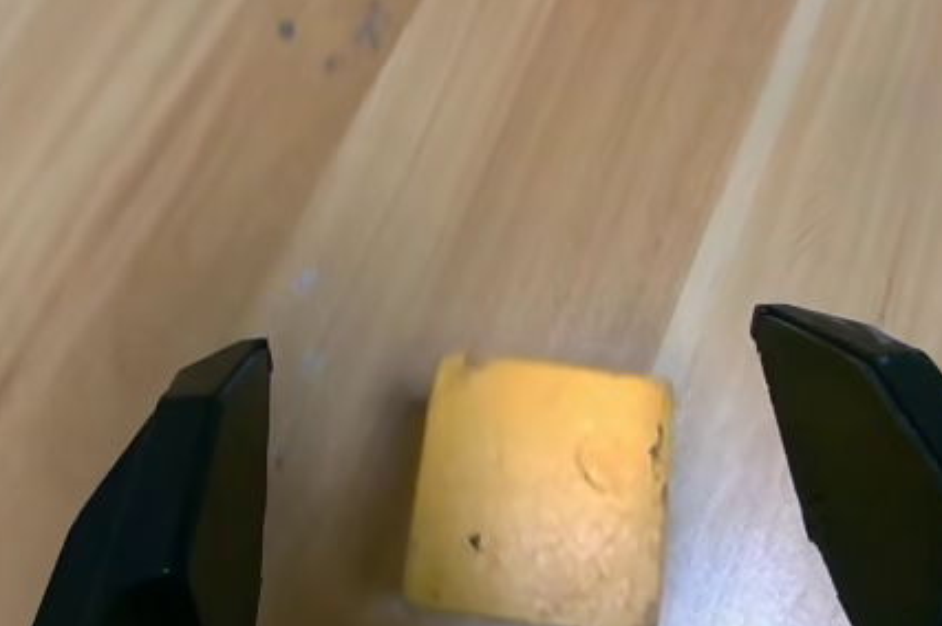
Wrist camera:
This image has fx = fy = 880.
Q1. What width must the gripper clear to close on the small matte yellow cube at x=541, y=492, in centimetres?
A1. about 4.0 cm

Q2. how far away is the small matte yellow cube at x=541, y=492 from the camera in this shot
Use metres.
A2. about 0.141 m

